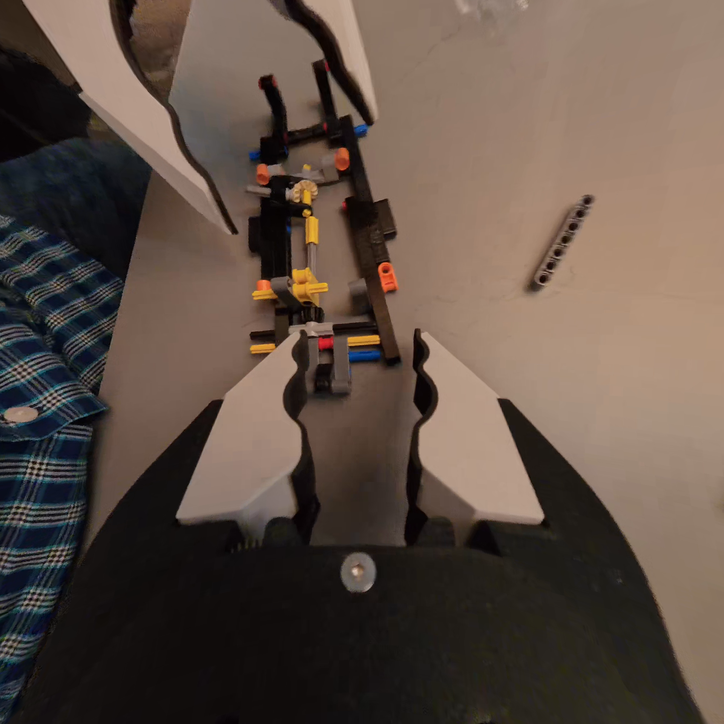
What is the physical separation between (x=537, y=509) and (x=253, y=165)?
0.776ft

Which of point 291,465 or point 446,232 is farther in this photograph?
point 446,232

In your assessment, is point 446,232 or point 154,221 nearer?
point 446,232

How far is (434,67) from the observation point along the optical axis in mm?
193

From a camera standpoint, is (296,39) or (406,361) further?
(296,39)

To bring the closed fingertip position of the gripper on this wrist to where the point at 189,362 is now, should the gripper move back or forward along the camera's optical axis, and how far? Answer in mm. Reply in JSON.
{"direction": "forward", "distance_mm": 30}

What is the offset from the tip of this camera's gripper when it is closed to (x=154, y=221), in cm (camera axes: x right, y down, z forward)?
(-13.9, -7.9, 5.1)

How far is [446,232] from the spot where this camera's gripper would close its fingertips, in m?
0.08

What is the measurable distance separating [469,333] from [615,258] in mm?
84

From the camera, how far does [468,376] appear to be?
101mm

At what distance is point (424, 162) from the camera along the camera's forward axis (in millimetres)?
183

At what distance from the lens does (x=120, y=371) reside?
187 millimetres

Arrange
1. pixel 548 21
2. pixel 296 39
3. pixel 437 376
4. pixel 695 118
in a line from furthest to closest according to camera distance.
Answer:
1. pixel 296 39
2. pixel 548 21
3. pixel 695 118
4. pixel 437 376

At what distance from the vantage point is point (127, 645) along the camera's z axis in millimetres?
42

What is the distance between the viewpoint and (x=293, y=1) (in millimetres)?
113

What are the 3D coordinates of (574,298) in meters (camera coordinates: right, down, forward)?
(0.110, -0.033, 0.158)

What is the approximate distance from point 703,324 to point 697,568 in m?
0.11

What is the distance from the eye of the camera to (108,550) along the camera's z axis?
5.5 centimetres

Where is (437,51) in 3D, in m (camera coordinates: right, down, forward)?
(0.048, -0.198, 0.194)

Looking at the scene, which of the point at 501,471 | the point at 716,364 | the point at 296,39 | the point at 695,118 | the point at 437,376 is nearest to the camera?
the point at 501,471

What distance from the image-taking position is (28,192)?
0.24m

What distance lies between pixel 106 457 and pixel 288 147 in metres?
0.22

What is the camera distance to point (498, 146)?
0.18 meters

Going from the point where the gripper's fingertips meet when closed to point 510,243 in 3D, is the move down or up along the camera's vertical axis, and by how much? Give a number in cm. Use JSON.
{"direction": "up", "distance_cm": 5.0}

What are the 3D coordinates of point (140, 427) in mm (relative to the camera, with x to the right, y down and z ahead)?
(-131, 39, 179)

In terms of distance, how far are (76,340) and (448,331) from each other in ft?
0.86

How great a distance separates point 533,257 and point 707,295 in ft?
0.27
